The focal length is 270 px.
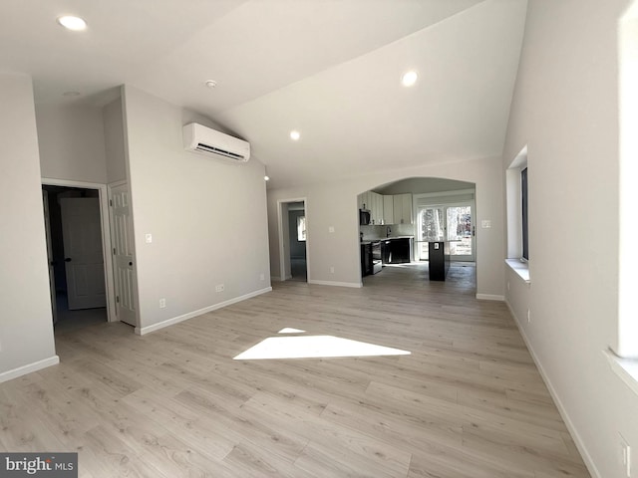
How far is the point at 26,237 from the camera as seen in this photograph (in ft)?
8.71

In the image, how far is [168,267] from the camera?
3.87 m

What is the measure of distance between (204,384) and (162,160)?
10.1 ft

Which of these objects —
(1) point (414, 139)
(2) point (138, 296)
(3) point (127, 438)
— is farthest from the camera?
(1) point (414, 139)

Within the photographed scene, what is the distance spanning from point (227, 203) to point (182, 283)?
1588 mm

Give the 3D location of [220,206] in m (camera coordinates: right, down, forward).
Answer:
(-1.72, -0.57, 4.71)

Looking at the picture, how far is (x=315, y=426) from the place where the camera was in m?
1.77

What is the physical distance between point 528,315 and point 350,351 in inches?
73.7

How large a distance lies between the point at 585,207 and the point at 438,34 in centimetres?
233

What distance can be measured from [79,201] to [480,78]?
6472 mm

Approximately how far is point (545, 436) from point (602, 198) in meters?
1.42

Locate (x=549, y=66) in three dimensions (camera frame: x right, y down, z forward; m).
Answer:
(1.65, -1.24, 1.92)

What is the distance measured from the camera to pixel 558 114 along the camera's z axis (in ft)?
5.77

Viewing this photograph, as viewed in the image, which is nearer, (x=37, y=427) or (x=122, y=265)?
(x=37, y=427)

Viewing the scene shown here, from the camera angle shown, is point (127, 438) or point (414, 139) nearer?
point (127, 438)

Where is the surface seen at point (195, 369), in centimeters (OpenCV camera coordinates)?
(-118, 125, 256)

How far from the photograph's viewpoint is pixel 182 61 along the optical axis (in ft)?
9.73

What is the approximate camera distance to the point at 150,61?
289cm

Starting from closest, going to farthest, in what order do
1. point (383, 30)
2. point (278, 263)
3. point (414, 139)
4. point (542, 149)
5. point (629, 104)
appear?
point (629, 104) < point (542, 149) < point (383, 30) < point (414, 139) < point (278, 263)

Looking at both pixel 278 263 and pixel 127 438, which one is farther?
pixel 278 263

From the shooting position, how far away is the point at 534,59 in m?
2.28

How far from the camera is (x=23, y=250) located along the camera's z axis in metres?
2.63

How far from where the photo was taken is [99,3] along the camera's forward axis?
6.70 feet
